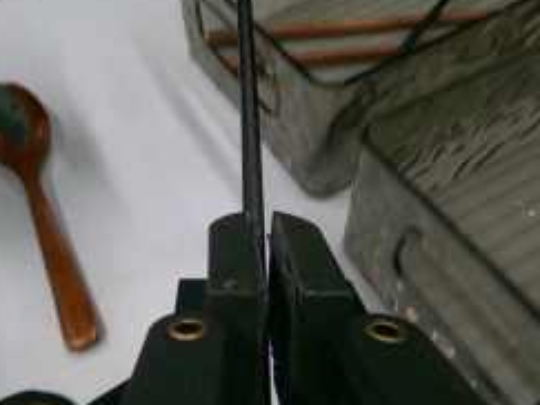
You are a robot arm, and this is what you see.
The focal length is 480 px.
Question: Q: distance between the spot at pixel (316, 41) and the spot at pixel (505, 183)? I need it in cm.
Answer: 14.8 cm

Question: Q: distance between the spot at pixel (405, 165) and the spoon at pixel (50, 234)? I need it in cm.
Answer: 17.4 cm

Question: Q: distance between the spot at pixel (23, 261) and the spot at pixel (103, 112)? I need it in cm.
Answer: 11.0 cm

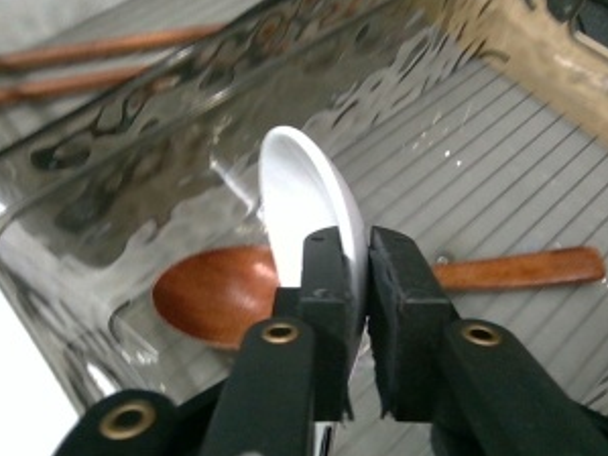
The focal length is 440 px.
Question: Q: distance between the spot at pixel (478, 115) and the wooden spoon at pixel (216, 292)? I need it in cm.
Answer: 16.5 cm

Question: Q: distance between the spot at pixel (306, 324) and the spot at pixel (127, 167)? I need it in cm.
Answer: 9.1 cm

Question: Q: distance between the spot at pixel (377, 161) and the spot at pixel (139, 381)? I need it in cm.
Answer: 14.4 cm

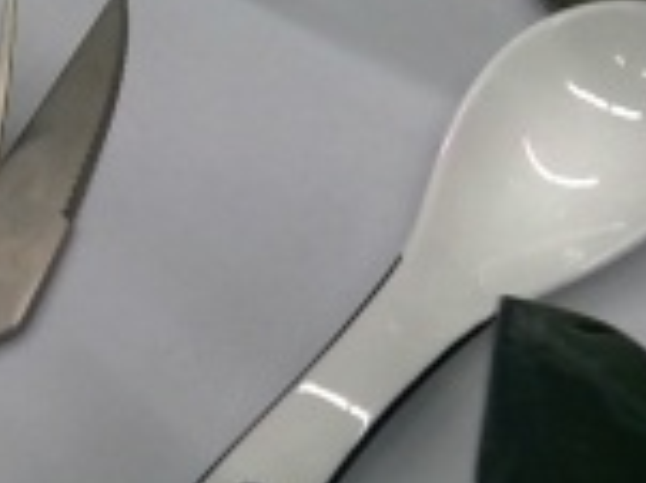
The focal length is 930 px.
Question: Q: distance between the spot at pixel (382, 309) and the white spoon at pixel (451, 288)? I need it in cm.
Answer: 1.1 cm

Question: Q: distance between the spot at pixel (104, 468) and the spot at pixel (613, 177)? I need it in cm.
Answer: 9.7 cm

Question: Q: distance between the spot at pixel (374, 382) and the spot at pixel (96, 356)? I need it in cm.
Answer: 4.7 cm

